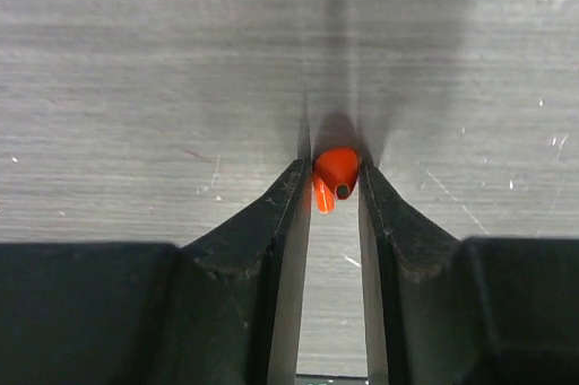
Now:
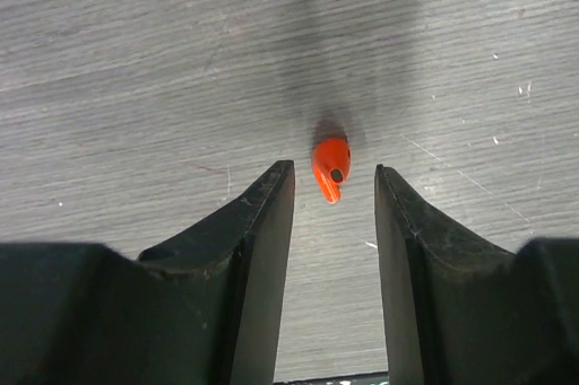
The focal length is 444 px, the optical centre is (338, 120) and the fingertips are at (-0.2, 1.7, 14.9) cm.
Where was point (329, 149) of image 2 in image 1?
[338, 161]
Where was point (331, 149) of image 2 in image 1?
[340, 161]
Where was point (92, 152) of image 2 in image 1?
[64, 112]
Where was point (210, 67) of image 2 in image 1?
[228, 48]
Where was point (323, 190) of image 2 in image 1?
[318, 199]
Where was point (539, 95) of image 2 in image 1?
[571, 150]
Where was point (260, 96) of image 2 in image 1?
[276, 91]
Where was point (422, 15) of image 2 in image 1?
[480, 44]
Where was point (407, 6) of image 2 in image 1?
[468, 31]
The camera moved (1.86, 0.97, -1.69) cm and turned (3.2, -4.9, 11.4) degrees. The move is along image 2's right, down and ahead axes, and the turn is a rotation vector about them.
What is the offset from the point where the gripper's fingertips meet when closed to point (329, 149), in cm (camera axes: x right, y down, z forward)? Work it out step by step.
Same point in image 1: (338, 161)
Lens distortion: small
With the camera's turn undone = (338, 161) rotated by (-3.2, 4.9, -11.4) degrees = (387, 182)
Parallax in x = 387 - 329 = 58 px
Pixels from centre = 387 - 338 = 49 px
Depth = (focal length * move right - pixels from centre * move ahead) / parallax = (444 * 1.86 - 49 * (-1.69)) / 58 = (825.84 - (-82.81)) / 58 = 908.65 / 58 = 15.7 cm
Right of the camera = (x - centre x) * depth / focal length = (329 - 338) * 15.7 / 444 = -0.3 cm
Down from the camera = (y - centre y) * depth / focal length = (149 - 120) * 15.7 / 444 = 1.0 cm
Offset = (right, down, depth) - fingertips = (-0.3, 1.0, 15.7) - (-0.2, 1.7, 14.9) = (-0.1, -0.7, 0.8) cm
Between the fingers? maybe
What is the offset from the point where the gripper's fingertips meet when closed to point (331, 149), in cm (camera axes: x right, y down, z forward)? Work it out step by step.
Same point in image 1: (340, 161)
Lens distortion: small
With the camera's turn undone = (340, 161) rotated by (-3.2, 4.9, -11.4) degrees = (389, 181)
Parallax in x = 389 - 331 = 58 px
Pixels from centre = 389 - 338 = 51 px
Depth = (focal length * move right - pixels from centre * move ahead) / parallax = (444 * 1.86 - 51 * (-1.69)) / 58 = (825.84 - (-86.19)) / 58 = 912.03 / 58 = 15.7 cm
Right of the camera = (x - centre x) * depth / focal length = (331 - 338) * 15.7 / 444 = -0.2 cm
Down from the camera = (y - centre y) * depth / focal length = (149 - 120) * 15.7 / 444 = 1.0 cm
Offset = (right, down, depth) - fingertips = (-0.2, 1.0, 15.7) - (-0.2, 1.7, 14.9) = (0.0, -0.7, 0.8) cm
Between the fingers? maybe
